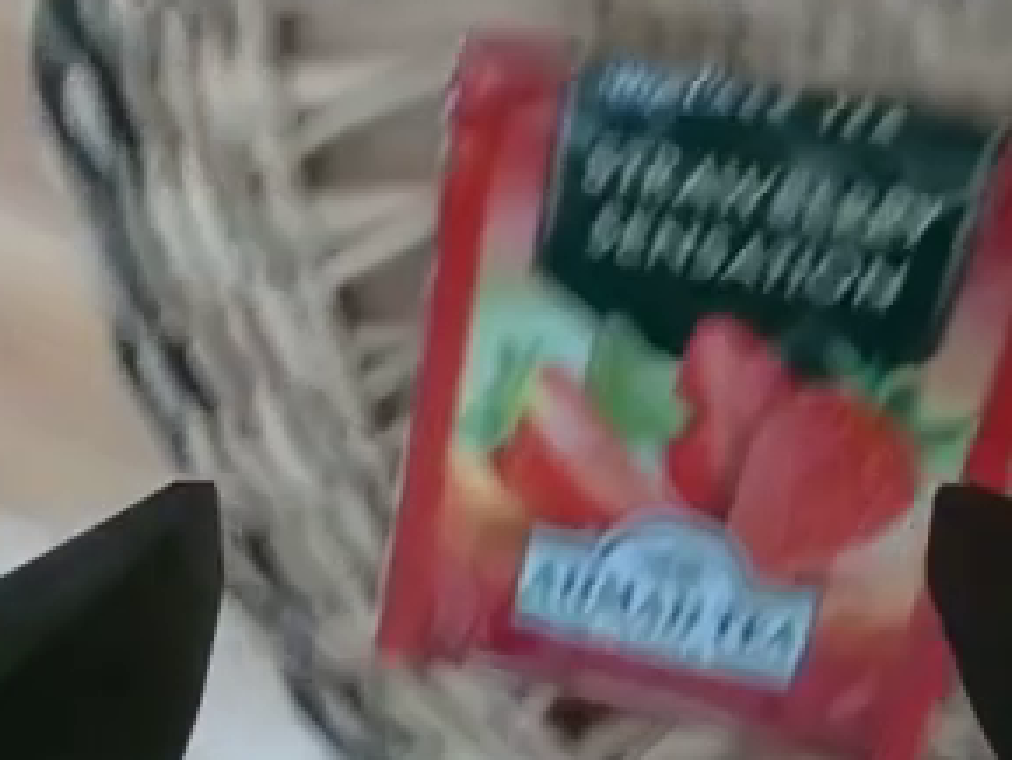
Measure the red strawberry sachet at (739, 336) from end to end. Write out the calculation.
Real size ≈ 7.2 cm
Edges: (644, 708), (802, 91)
Size in the image = √((802 - 644)² + (708 - 91)²) = 637 px
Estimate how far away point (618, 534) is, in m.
0.127
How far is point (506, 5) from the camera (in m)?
0.120
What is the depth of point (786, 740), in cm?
13.2
